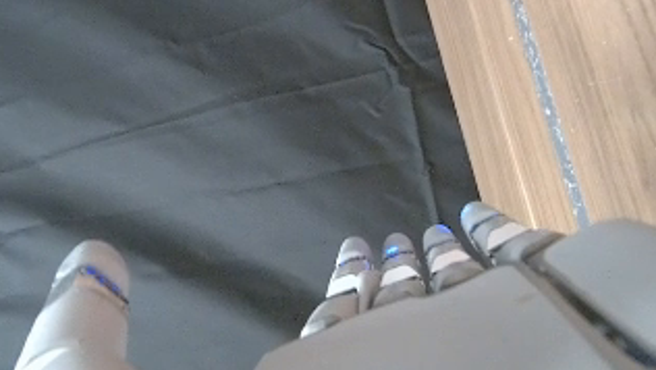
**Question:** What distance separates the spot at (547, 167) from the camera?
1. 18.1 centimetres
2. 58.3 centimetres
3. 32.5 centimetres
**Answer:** 3

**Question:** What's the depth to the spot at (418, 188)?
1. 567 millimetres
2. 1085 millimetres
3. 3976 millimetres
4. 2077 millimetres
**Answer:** 1

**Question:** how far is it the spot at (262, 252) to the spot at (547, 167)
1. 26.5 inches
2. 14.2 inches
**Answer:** 2

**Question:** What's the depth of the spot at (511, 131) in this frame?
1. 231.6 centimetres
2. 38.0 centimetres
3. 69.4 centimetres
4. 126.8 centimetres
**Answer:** 2

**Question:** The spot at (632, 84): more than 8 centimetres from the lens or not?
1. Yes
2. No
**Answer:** 1

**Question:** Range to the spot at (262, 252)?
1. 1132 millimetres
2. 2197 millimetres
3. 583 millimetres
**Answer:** 3

